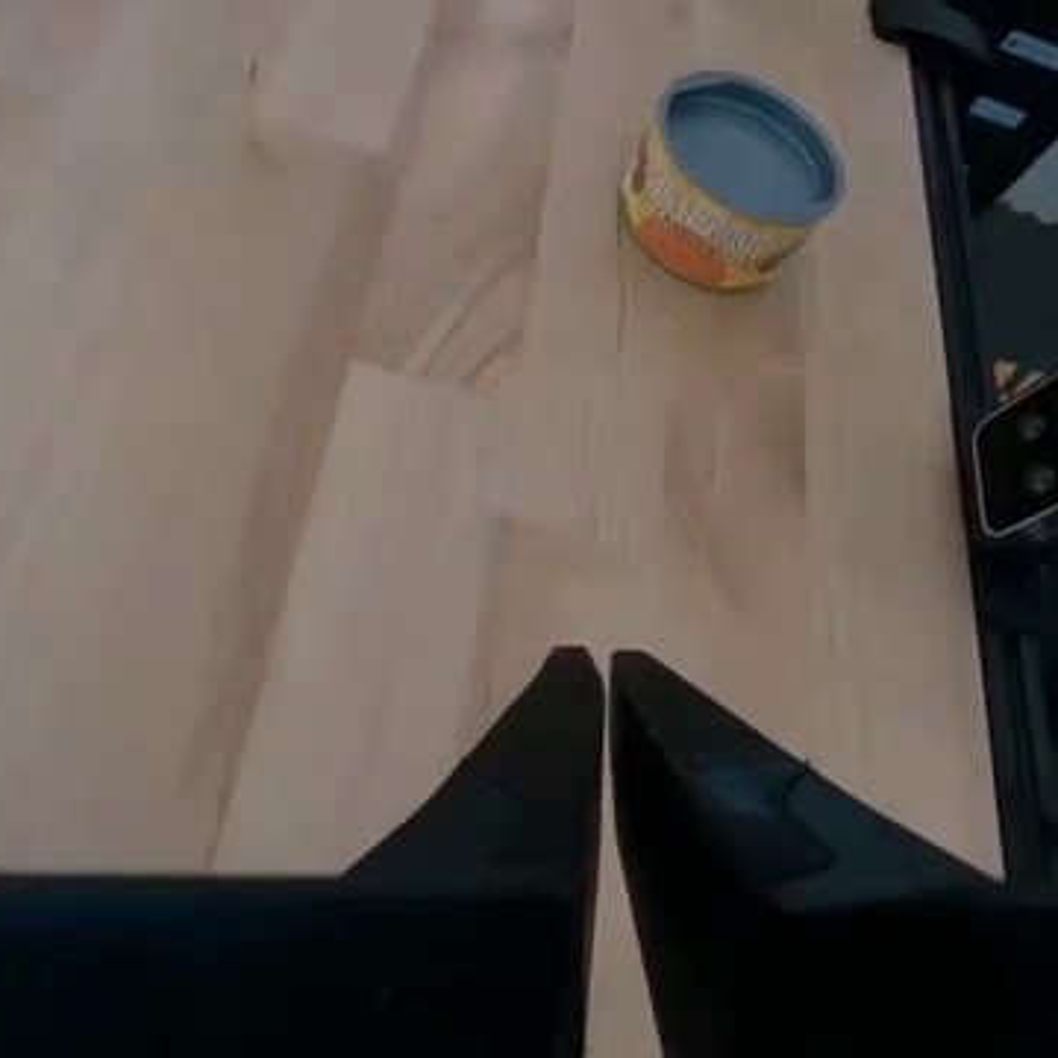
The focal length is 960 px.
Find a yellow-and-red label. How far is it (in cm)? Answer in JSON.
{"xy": [715, 248], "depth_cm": 29.8}
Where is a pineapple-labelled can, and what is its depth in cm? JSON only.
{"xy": [736, 166], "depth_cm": 30.1}
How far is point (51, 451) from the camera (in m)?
0.227
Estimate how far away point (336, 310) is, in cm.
26.9
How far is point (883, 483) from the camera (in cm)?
30.3
